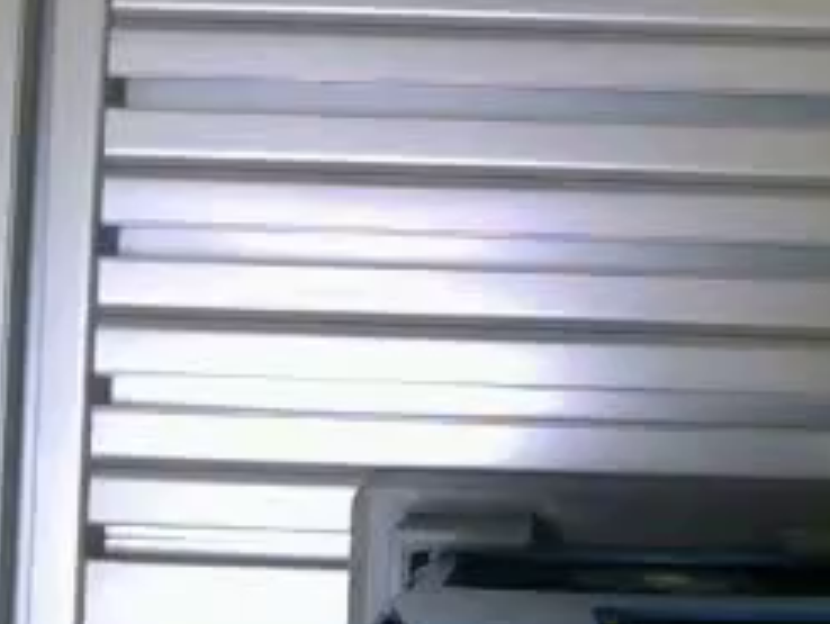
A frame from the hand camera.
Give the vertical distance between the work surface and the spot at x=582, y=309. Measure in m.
about 0.000m

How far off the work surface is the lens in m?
about 0.348m

